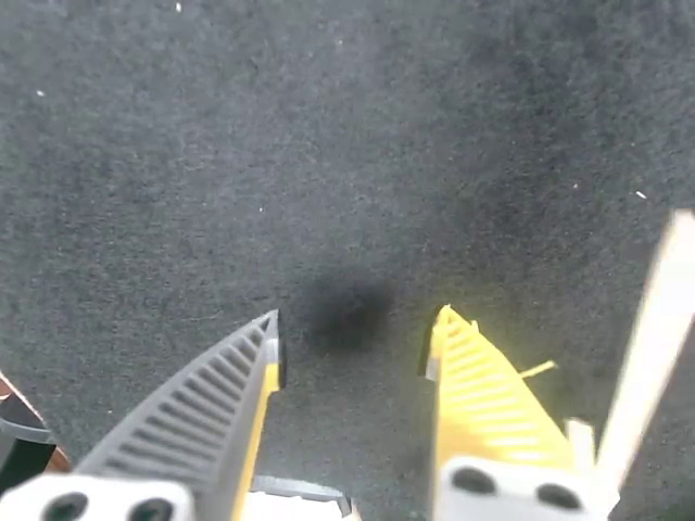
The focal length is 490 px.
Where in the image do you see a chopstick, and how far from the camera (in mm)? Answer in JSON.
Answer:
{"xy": [656, 325], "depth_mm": 156}

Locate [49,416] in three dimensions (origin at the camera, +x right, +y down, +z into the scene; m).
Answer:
(-0.101, 0.057, 0.175)

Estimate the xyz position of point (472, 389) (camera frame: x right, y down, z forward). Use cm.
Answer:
(2.7, 2.7, 9.9)

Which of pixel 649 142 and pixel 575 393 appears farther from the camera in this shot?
pixel 575 393

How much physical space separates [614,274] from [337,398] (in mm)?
97

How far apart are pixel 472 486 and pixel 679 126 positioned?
0.10 metres

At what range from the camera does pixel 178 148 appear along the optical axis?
12.1cm

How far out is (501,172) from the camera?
0.414ft

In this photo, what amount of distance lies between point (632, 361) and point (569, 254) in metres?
0.05

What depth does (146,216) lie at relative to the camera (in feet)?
0.43

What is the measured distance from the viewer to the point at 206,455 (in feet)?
0.27

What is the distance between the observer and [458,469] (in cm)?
7.8

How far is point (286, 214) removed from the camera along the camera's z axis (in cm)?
13.2

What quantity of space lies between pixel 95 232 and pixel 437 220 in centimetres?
9.3

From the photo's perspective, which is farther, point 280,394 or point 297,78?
point 280,394

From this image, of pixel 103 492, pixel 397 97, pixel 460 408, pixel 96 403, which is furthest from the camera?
pixel 96 403

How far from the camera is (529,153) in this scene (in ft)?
0.41

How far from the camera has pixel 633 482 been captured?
0.20 m
